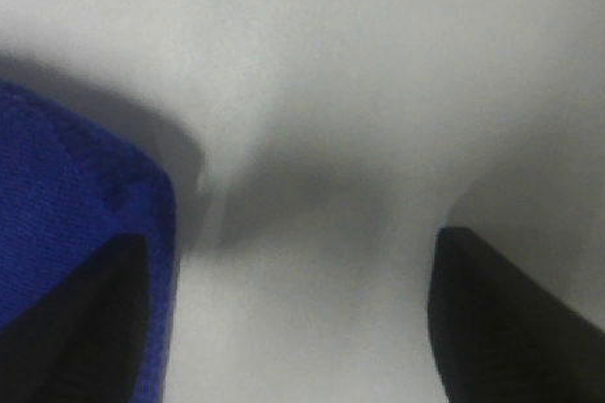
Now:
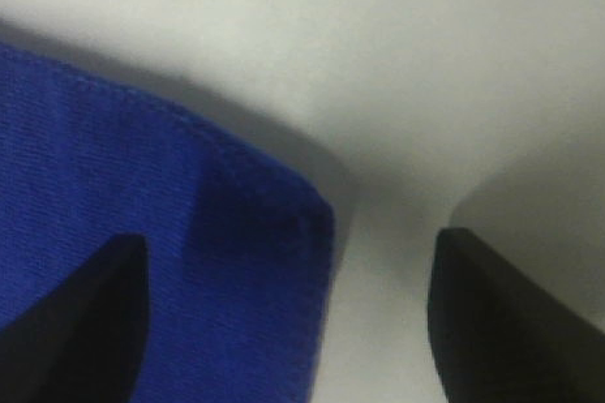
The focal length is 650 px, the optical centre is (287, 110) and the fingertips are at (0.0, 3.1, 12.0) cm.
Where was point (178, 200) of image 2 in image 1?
[27, 179]
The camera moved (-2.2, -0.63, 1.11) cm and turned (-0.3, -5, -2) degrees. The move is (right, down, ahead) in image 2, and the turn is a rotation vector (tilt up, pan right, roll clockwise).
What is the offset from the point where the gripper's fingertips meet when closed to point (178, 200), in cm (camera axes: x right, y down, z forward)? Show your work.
Match in image 1: (27, 179)
Lens distortion: small
With the camera's turn undone = (27, 179) rotated by (0.3, 5, 2) degrees = (89, 166)
Disparity in x = 89 - 178 = -89 px
Pixels from centre = 89 - 287 = -198 px
Depth = (focal length * move right - pixels from centre * move ahead) / disparity = (650 * (-2.2) - (-198) * 1.11) / (-89) = (-1430 - (-219.78)) / (-89) = -1210.22 / (-89) = 13.6 cm
Right of the camera = (x - centre x) * depth / focal length = (178 - 287) * 13.6 / 650 = -2.3 cm
Down from the camera = (y - centre y) * depth / focal length = (200 - 110) * 13.6 / 650 = 1.9 cm
From the fingertips = (right, down, depth) - fingertips = (-2.3, 1.9, 13.6) - (0.0, 3.1, 12.0) = (-2.3, -1.2, 1.6) cm
Would closing now pinch that exact spot? no
